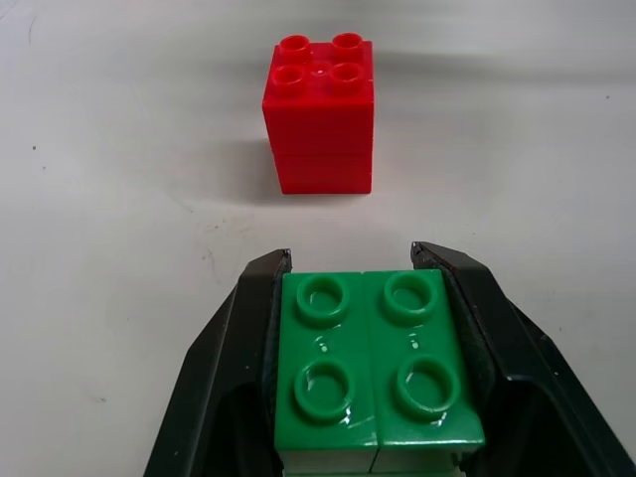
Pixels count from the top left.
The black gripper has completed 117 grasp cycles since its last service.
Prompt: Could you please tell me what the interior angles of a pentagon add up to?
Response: The interior angles of a pentagon add up to 540 degrees.

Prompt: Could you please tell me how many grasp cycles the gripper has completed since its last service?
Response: The gripper has completed 117 grasp cycles since its last service.

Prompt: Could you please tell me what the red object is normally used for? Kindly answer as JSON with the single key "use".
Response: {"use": "building things in play"}

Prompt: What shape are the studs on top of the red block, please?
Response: Round, like short cylinders

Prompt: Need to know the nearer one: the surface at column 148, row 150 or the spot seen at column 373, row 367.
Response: spot seen at column 373, row 367

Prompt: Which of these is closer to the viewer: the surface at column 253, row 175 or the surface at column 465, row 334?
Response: surface at column 465, row 334

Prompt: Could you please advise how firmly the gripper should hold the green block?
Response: Firmly, without crushing it

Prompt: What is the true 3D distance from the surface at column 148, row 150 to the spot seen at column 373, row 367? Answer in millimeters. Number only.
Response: 127

